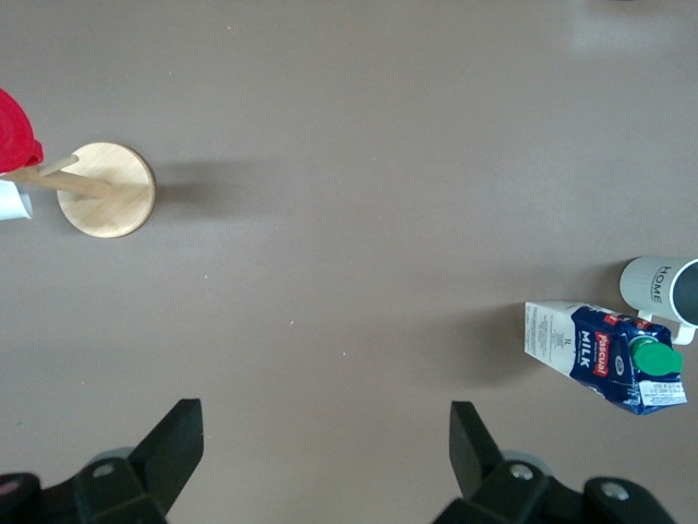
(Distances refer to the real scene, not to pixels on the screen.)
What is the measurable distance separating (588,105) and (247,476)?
0.69 m

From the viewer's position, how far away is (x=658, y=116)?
564 mm

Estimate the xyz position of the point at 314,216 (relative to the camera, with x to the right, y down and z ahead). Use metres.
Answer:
(-0.051, -0.067, 0.569)

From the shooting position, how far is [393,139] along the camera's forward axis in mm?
563

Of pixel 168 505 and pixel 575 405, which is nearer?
pixel 168 505

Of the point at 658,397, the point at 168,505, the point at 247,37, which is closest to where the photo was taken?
the point at 168,505

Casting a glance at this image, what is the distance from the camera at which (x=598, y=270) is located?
1.894ft

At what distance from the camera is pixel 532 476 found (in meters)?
0.10

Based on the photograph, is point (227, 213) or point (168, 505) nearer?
point (168, 505)

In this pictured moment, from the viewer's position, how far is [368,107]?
1.836 ft

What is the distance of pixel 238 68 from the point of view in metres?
0.56

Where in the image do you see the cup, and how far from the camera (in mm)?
(663,289), 493 mm

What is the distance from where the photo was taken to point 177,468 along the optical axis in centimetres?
13.0

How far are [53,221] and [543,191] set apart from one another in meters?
0.66

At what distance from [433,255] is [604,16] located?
0.39 meters

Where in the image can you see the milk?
[605, 355]

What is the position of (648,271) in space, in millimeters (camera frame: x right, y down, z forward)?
(373, 6, 528)

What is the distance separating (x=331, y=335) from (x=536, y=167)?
0.36 m

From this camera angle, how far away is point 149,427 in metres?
0.59
